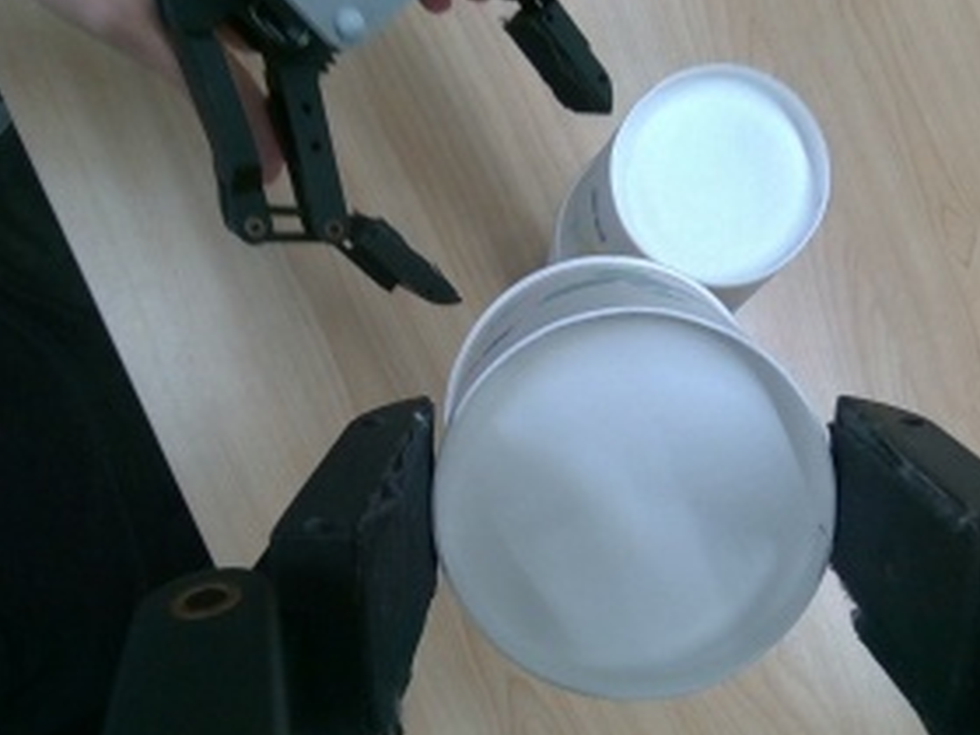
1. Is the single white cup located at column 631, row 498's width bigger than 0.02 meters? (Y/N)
Y
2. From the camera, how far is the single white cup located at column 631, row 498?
around 93 millimeters
